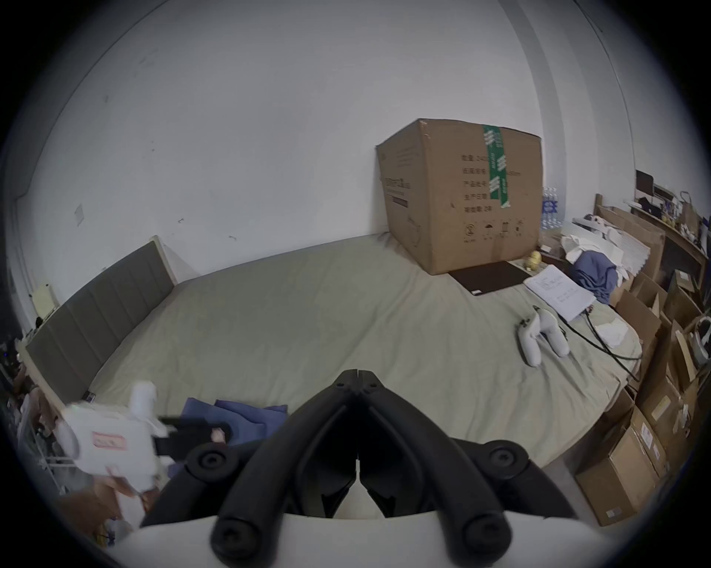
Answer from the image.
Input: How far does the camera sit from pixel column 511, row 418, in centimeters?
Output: Maybe 23.4cm.
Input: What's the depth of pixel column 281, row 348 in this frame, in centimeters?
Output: Close to 47.8cm.
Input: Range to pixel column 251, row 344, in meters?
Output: It's about 0.500m away.
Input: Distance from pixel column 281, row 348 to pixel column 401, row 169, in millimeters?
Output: Straight line: 732mm.
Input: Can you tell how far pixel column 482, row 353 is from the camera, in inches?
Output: 14.4in, roughly.
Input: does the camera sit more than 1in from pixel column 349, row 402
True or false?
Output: true
